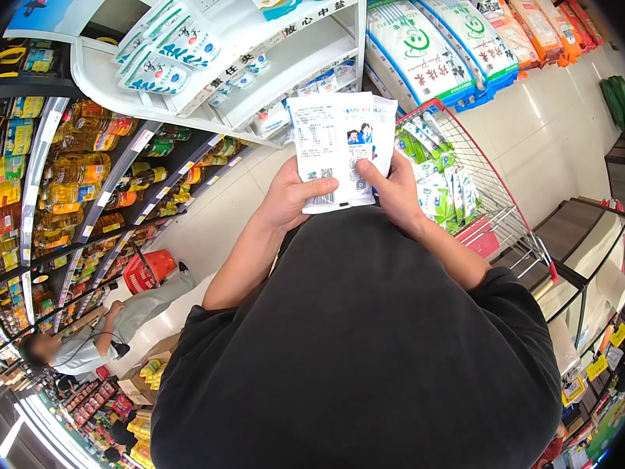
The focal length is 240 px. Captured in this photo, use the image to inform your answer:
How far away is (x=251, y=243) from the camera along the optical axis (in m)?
0.35

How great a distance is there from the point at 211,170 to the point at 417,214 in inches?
58.17

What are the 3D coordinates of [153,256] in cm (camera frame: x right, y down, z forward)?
(-133.3, 18.1, 169.9)

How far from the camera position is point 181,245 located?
71.25 inches

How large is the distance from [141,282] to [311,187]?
83.80 inches

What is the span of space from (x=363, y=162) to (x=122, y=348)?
1688 millimetres

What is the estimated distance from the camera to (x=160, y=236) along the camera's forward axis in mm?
1762

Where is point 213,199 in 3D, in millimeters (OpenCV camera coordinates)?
(-722, -263, 1651)

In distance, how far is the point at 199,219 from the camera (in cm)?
172.9

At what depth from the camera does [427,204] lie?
2.842 feet

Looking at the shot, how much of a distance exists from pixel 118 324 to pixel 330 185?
1516mm

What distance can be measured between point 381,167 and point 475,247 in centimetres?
71.2

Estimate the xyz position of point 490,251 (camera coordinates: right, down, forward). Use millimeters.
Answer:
(733, 64, 789)

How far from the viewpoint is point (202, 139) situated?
97.4cm

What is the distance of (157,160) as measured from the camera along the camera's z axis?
3.279ft

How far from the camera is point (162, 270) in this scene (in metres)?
1.70

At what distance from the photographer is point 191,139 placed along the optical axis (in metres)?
0.98

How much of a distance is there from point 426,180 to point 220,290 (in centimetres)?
85.7
